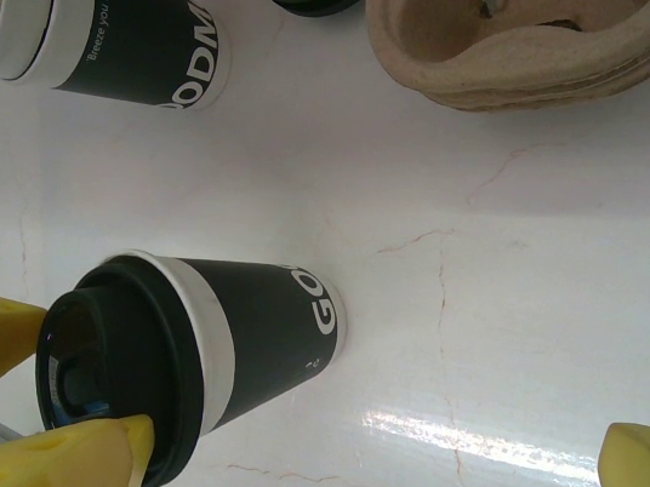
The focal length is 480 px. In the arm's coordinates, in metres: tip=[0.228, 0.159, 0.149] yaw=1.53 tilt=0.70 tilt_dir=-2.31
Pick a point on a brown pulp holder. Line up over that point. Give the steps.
Brown pulp holder: at (519, 57)
Going straight down, the gripper lands at: (533, 341)
Gap right in the image ≈ 0.011 m, ignoring height (the point only appears left of the landing spot because of the viewpoint)
Gap up in the image ≈ 0.096 m
Image right, in the arm's axes = (cos(yaw), sin(yaw)) = (cos(1.53), sin(1.53)) = (0.041, 0.999)
Image up, in the arm's axes = (-sin(yaw), cos(yaw)) = (-0.999, 0.041)
Move = gap right * image right + gap up * image up = 0.011 * (0.041, 0.999) + 0.096 * (-0.999, 0.041) = (-0.095, 0.015) m
New position = tip + move = (0.228, 0.159) + (-0.095, 0.015) = (0.133, 0.174) m
Distance to move = sqrt((-0.095)^2 + 0.015^2) = 0.096 m
Lined up to begin with (within 0.02 m)? 0.096 >= 0.02, so no
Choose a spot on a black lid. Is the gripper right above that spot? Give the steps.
Black lid: at (117, 356)
Going straight down, the gripper lands at: (533, 341)
Gap right in the image ≈ -0.102 m
Gap up in the image ≈ 0.004 m
Image right, in the arm's axes = (cos(yaw), sin(yaw)) = (cos(1.53), sin(1.53)) = (0.041, 0.999)
Image up, in the arm's axes = (-sin(yaw), cos(yaw)) = (-0.999, 0.041)
Move = gap right * image right + gap up * image up = -0.102 * (0.041, 0.999) + 0.004 * (-0.999, 0.041) = (-0.008, -0.102) m
New position = tip + move = (0.228, 0.159) + (-0.008, -0.102) = (0.220, 0.057) m
Distance to move = sqrt((-0.008)^2 + (-0.102)^2) = 0.102 m
Lined up (within 0.02 m)? 0.102 >= 0.02, so no
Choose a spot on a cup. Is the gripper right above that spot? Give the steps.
Cup: at (184, 342)
Going straight down, the gripper lands at: (533, 341)
Gap right in the image ≈ -0.091 m
Gap up in the image ≈ 0.006 m
Image right, in the arm's axes = (cos(yaw), sin(yaw)) = (cos(1.53), sin(1.53)) = (0.041, 0.999)
Image up, in the arm's axes = (-sin(yaw), cos(yaw)) = (-0.999, 0.041)
Move = gap right * image right + gap up * image up = -0.091 * (0.041, 0.999) + 0.006 * (-0.999, 0.041) = (-0.010, -0.091) m
New position = tip + move = (0.228, 0.159) + (-0.010, -0.091) = (0.218, 0.068) m
Distance to move = sqrt((-0.010)^2 + (-0.091)^2) = 0.092 m
Lined up (within 0.02 m)? 0.092 >= 0.02, so no
